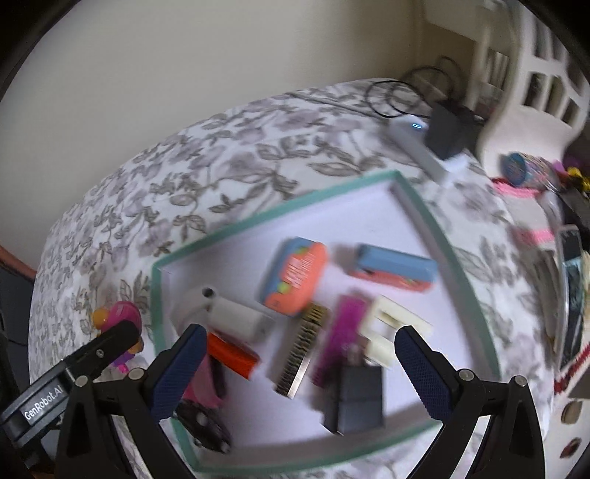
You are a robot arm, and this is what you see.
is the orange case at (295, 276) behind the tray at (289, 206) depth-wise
No.
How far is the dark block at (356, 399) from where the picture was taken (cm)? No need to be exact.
13cm.
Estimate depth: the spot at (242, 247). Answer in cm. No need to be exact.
24cm.
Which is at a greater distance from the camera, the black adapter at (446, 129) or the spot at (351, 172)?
The spot at (351, 172).
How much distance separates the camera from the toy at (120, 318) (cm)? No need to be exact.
12cm.
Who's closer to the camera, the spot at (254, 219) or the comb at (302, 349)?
The comb at (302, 349).
